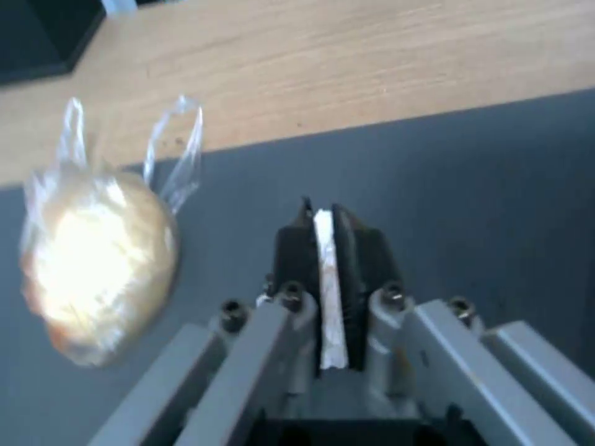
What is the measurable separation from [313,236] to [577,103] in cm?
23.4

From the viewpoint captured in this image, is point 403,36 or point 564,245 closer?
point 564,245

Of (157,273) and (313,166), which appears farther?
(313,166)

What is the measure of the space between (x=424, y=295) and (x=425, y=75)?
16.3 centimetres

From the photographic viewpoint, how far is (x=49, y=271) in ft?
0.46

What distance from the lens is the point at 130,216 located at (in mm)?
160

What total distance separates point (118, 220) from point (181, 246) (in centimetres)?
5.0

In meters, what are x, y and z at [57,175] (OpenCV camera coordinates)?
(-0.129, -0.018, 0.159)

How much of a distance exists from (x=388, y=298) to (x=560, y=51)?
28.9cm

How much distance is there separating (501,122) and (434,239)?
100mm

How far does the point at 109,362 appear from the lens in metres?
0.16

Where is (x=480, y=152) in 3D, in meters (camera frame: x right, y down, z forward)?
(0.126, -0.036, 0.209)

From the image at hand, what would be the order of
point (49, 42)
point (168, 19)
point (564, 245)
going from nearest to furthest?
point (564, 245)
point (49, 42)
point (168, 19)

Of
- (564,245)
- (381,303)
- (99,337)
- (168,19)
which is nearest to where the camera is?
(381,303)

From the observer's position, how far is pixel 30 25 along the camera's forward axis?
30.7 centimetres

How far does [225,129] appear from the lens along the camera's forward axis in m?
0.26

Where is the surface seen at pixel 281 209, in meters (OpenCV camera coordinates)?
(-0.012, -0.006, 0.205)

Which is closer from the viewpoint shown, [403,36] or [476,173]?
[476,173]

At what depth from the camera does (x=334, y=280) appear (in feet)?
0.38

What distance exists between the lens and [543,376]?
0.212ft

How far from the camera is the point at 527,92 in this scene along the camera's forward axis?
9.33 inches

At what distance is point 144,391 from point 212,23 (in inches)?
14.28

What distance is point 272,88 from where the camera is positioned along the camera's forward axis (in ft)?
0.91
